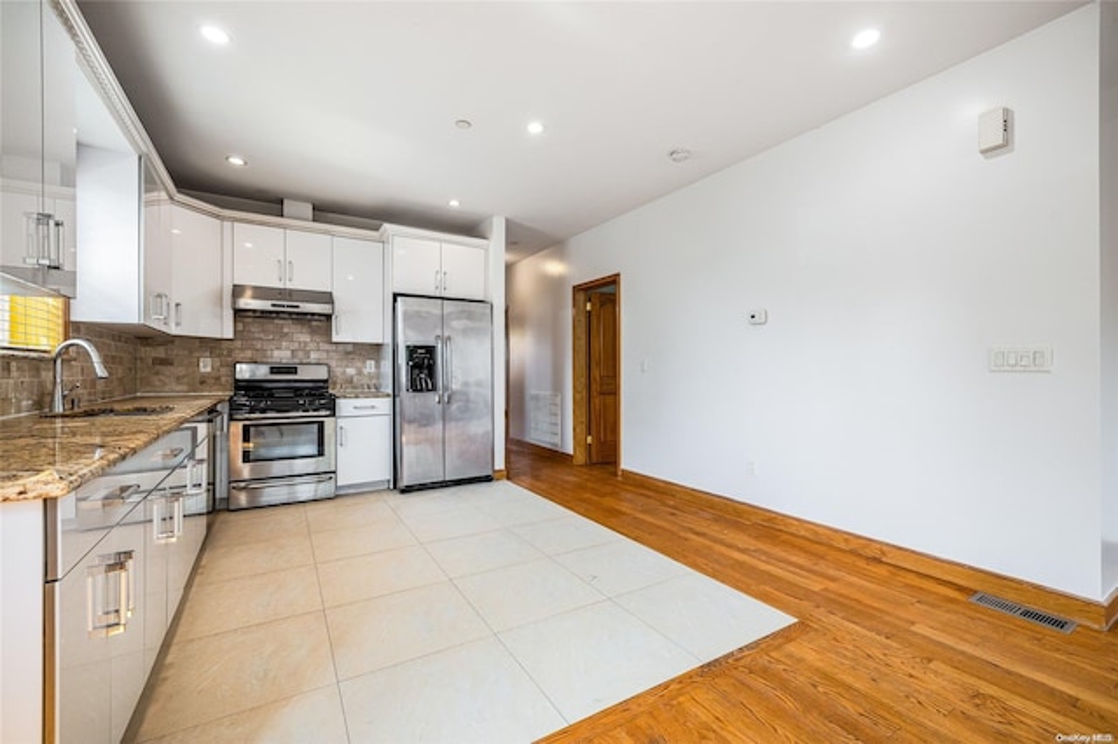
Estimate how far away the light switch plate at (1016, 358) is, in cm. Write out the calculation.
Endpoints: (988, 360), (1052, 360)
Real span: about 31.2 cm
Span in the image = 1052 - 988 = 64 px
Focal length: about 470 px
Depth = focal length * real span / span in the image = 470 * 31.2 / 64 = 229.1 cm
